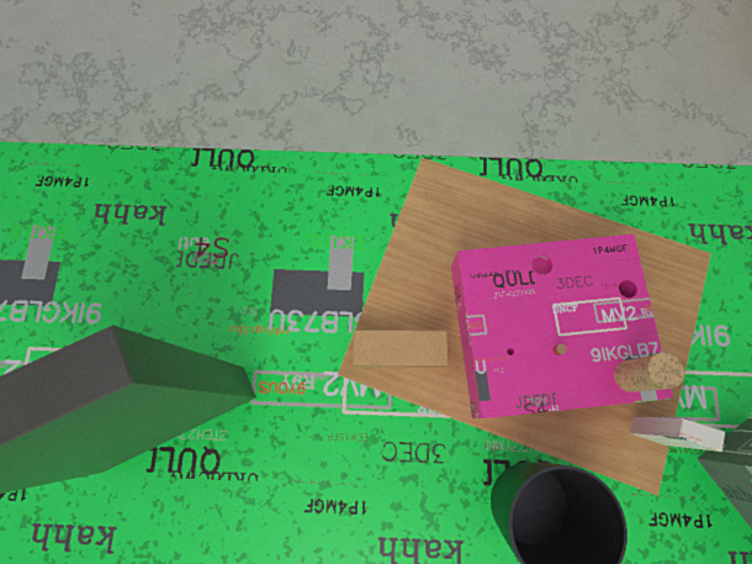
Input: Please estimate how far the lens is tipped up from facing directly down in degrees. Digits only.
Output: 15
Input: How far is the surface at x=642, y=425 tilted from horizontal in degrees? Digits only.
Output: 90
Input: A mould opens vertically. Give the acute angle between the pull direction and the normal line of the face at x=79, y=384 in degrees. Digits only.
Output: 0
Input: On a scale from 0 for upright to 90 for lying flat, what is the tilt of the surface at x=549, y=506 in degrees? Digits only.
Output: 90
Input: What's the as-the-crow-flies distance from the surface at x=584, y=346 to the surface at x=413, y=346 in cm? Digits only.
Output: 13
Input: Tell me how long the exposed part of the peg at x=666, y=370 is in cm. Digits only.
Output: 5
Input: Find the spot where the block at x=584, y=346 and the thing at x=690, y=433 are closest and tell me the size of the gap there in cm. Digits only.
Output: 1
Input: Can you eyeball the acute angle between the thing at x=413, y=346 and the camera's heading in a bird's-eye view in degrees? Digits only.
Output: 85
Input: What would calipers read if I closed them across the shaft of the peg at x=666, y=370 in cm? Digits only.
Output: 2
